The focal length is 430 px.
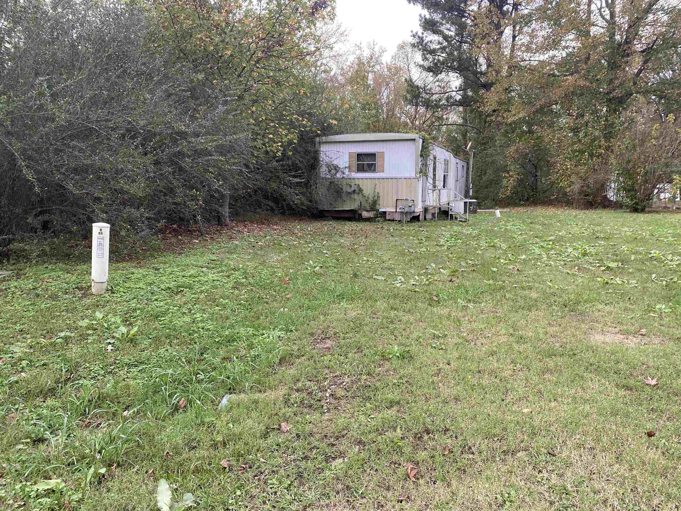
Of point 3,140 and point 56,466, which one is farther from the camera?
point 3,140

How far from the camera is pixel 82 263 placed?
6039 mm

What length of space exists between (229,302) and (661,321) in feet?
14.0

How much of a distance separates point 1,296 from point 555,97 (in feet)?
73.4

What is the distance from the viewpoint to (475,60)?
24.8m

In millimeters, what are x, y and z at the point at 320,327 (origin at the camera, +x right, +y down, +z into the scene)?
(-184, 664, 3939)

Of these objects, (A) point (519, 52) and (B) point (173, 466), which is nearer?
(B) point (173, 466)

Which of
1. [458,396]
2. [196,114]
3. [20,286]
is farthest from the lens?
[196,114]

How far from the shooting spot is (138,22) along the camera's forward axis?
705 cm

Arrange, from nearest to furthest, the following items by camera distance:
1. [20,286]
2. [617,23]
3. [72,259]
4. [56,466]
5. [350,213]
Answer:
[56,466], [20,286], [72,259], [350,213], [617,23]

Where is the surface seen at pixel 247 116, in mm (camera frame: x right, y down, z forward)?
(-2101, -3141, 9641)

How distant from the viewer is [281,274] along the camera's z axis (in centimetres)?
593

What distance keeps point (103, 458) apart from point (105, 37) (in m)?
6.48

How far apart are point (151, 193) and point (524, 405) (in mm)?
6626

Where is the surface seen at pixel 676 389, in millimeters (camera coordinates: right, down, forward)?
(2166, 862, 2748)

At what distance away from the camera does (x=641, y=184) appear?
16.8 meters

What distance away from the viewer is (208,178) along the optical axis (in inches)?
307

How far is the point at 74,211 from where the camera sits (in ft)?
20.9

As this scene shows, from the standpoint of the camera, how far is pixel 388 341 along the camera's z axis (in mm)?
3590

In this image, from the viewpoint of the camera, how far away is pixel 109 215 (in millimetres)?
6062

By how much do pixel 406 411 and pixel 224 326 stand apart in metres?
2.00

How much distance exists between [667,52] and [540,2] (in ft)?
23.1

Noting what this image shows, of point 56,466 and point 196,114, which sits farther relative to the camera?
point 196,114
